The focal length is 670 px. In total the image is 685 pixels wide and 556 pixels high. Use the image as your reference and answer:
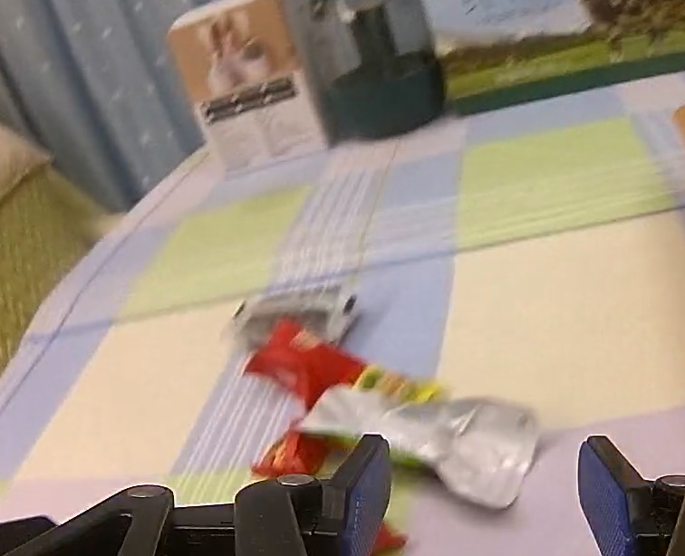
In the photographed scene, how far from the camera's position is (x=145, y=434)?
0.403 m

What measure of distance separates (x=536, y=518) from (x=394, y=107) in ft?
1.615

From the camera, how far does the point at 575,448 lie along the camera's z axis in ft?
0.887

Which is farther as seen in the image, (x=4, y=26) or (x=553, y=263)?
(x=4, y=26)

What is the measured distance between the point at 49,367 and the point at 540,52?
52.8 cm

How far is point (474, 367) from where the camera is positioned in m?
0.343

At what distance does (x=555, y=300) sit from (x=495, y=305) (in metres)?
0.035

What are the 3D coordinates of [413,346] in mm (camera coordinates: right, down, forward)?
(39, 38, 377)

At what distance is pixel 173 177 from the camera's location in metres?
0.852

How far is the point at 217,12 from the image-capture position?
2.176ft

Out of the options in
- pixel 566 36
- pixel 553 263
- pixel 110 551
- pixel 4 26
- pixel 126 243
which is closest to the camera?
pixel 110 551

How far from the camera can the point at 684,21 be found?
556 mm

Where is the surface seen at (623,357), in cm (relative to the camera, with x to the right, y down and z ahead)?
(13.4, 3.8, 30.5)

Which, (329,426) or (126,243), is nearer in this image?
(329,426)

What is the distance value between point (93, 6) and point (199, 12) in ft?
2.326

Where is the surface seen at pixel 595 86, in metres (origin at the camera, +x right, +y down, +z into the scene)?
(0.241, -0.189, 0.611)

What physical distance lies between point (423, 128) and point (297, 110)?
0.440 feet

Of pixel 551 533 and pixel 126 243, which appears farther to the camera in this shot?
pixel 126 243

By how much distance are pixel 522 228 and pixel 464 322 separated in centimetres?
9.8

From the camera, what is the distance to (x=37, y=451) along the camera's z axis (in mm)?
434

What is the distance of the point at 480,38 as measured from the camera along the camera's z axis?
61.8 cm

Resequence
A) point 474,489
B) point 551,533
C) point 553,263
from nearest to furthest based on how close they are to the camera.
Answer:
1. point 551,533
2. point 474,489
3. point 553,263

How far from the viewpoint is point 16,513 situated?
0.380 metres
